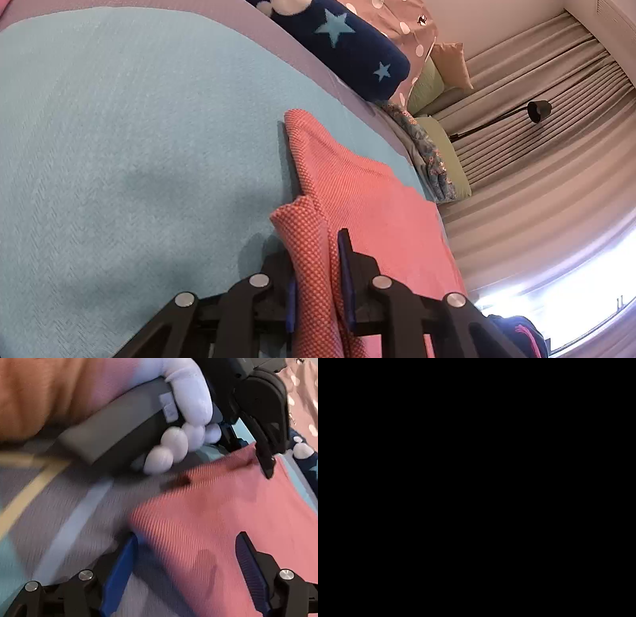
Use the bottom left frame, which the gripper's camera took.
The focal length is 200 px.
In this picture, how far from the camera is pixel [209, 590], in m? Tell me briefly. Around 0.103 metres.
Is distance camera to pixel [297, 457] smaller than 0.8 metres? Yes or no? yes
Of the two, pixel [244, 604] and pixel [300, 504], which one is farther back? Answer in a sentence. I'd go with pixel [300, 504].
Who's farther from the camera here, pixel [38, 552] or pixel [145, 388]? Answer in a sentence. It's pixel [145, 388].
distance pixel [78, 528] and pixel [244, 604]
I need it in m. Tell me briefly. Just about 0.113 metres.
